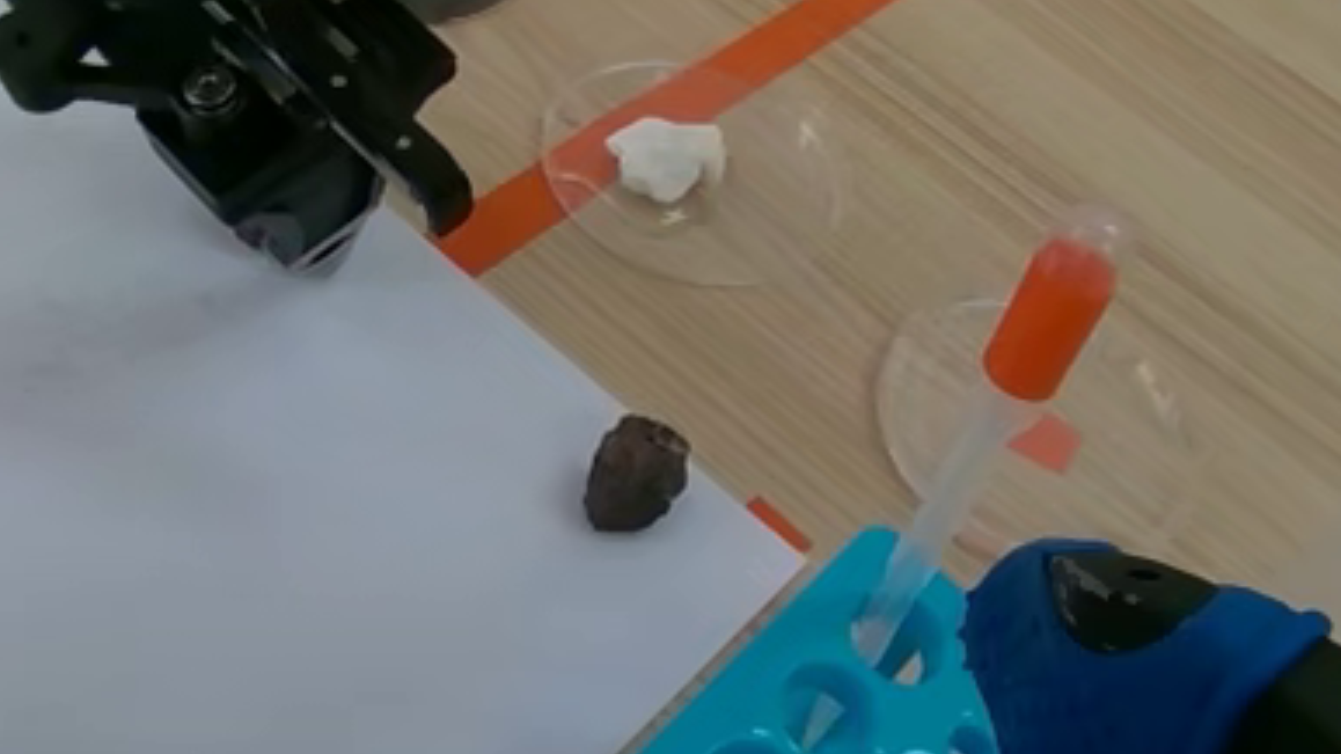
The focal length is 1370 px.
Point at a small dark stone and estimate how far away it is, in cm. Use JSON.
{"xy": [637, 474], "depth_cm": 32.3}
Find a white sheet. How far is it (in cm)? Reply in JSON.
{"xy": [314, 630], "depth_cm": 30.5}
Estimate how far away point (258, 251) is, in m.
0.356
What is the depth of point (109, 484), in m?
0.313
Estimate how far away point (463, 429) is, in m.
0.341
